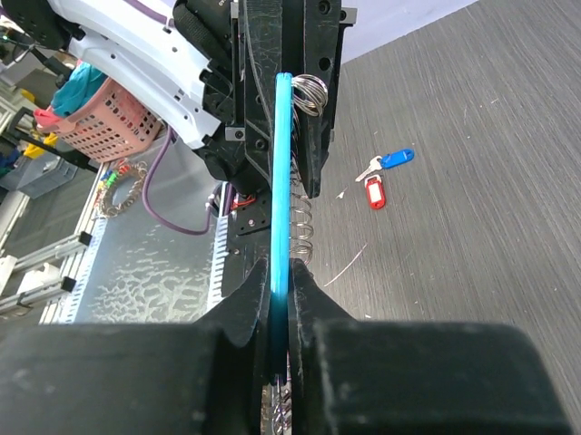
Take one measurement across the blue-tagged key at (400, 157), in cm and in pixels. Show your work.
Actual size ≈ 4.9 cm
Endpoints: (380, 164), (414, 153)
Size in pixels = √((414 - 380)² + (164 - 153)²) = 36 px
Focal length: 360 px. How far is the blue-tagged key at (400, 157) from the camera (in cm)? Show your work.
Distance = focal length × actual size / size in pixels = 360 × 4.9 / 36 = 49.0 cm
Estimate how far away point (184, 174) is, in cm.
77.3
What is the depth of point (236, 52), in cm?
23.7
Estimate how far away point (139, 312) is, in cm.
61.4
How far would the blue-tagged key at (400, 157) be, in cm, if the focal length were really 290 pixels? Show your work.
Distance = focal length × actual size / size in pixels = 290 × 4.9 / 36 = 39.5 cm
